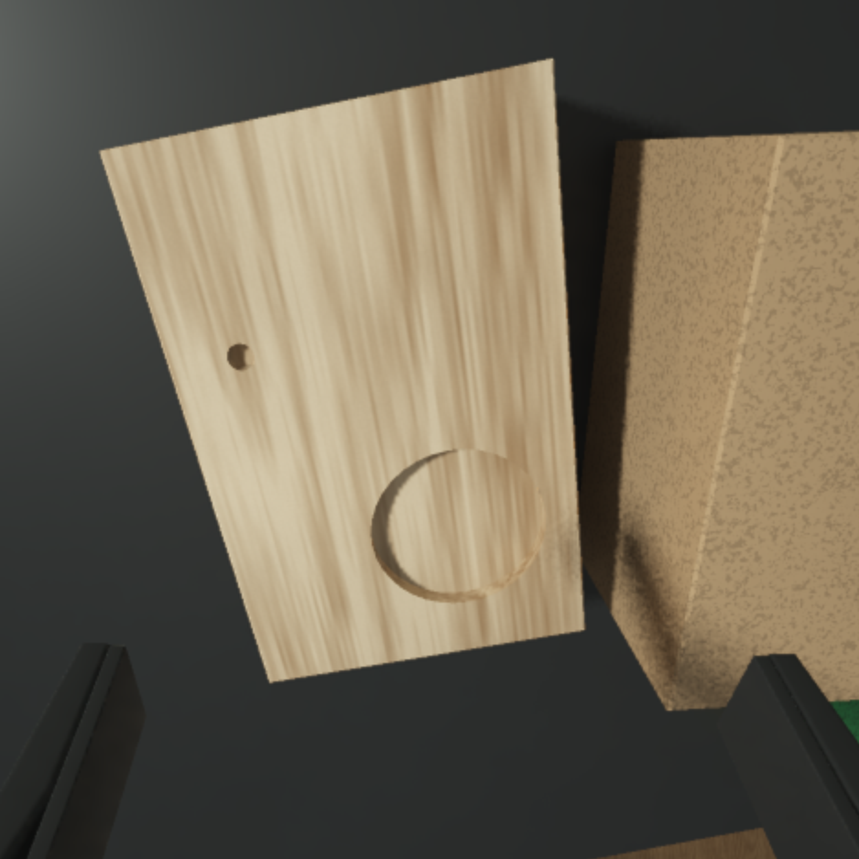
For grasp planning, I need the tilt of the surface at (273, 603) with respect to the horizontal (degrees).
0°.
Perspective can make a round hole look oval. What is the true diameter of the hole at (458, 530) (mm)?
50mm.
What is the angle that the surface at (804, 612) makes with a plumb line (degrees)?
90°.
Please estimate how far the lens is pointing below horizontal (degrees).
68°.
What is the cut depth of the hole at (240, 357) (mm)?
4mm.
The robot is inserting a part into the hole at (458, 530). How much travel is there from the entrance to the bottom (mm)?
6mm.
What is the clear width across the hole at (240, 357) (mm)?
7mm.
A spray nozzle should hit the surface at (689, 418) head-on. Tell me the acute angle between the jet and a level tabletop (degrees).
0°.
